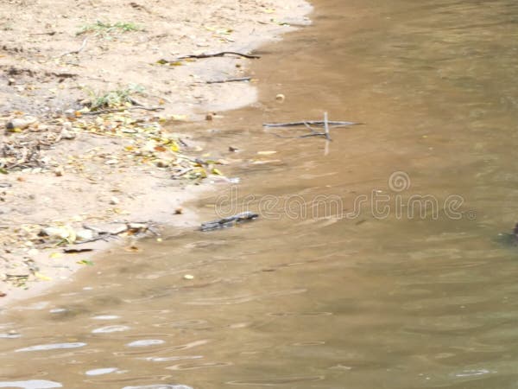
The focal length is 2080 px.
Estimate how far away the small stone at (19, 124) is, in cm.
1940.6
